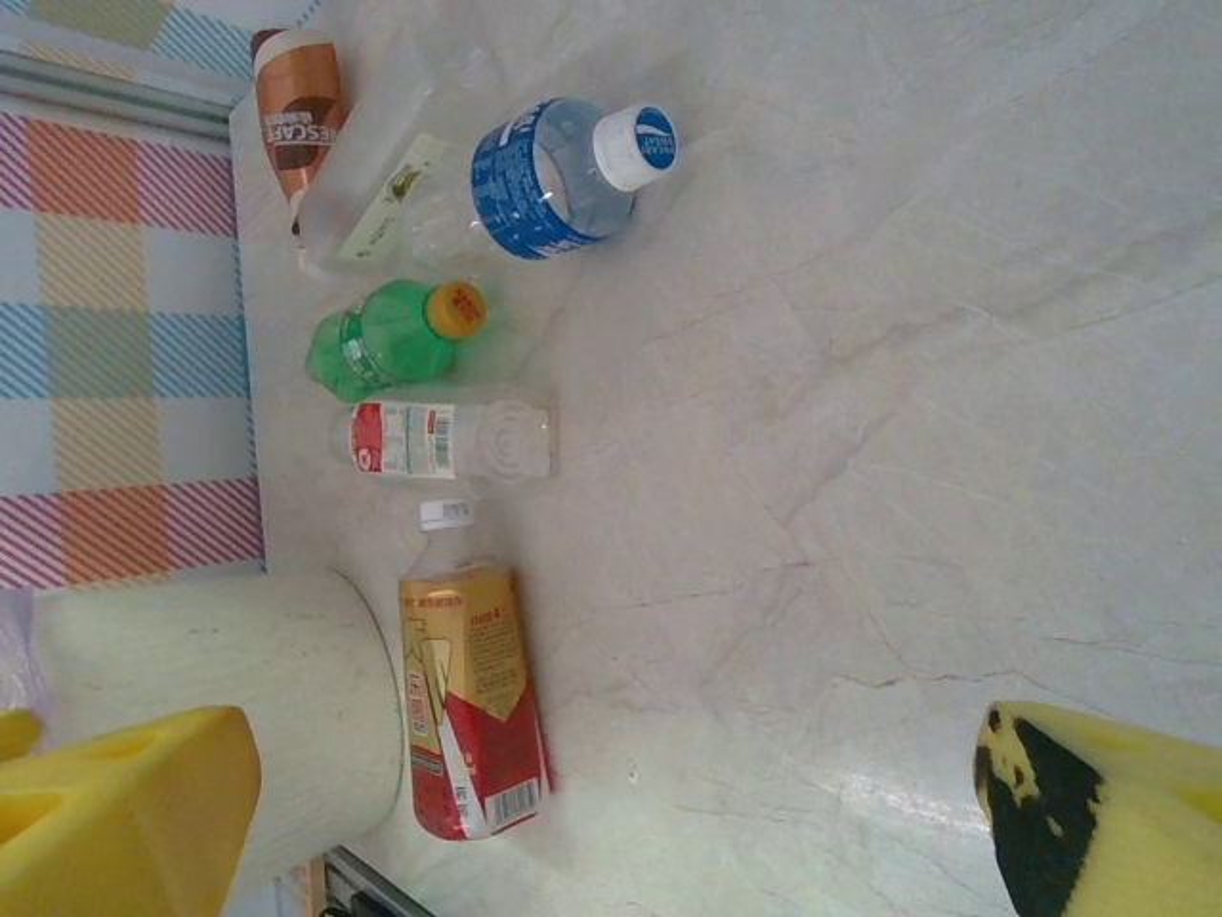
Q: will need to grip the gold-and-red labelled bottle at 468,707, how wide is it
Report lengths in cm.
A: ~6.8 cm
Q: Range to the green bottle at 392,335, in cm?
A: ~42.8 cm
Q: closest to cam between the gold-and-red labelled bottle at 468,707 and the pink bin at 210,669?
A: the gold-and-red labelled bottle
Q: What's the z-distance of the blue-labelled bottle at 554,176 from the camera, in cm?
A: ~31.5 cm
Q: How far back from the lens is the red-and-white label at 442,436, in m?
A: ~0.379 m
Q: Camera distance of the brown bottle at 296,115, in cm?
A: ~52.4 cm
